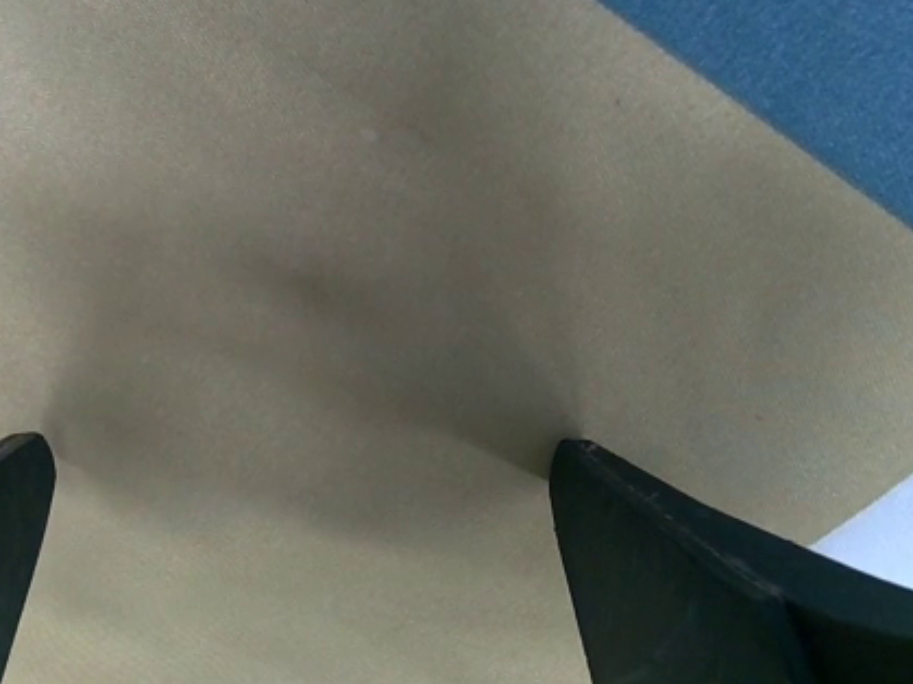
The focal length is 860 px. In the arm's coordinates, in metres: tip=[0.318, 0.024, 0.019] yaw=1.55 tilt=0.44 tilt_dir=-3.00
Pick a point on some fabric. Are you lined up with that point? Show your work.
Fabric: at (240, 175)
Where the gripper would land: (301, 448)
Gap right in the picture ≈ -0.009 m
Gap up in the picture ≈ 0.049 m
Picture right, in the arm's axes = (cos(yaw), sin(yaw)) = (cos(1.55), sin(1.55)) = (0.021, 1.000)
Picture up, in the arm's axes = (-sin(yaw), cos(yaw)) = (-1.000, 0.021)
Move = gap right · picture right + gap up · picture up = -0.009 · (0.021, 1.000) + 0.049 · (-1.000, 0.021) = (-0.049, -0.008) m
New position = tip + move = (0.318, 0.024) + (-0.049, -0.008) = (0.269, 0.016) m
Distance to move = √((-0.049)² + (-0.008)²) = 0.050 m
Lined up (within 0.02 m)? 0.050 ≥ 0.02, so no
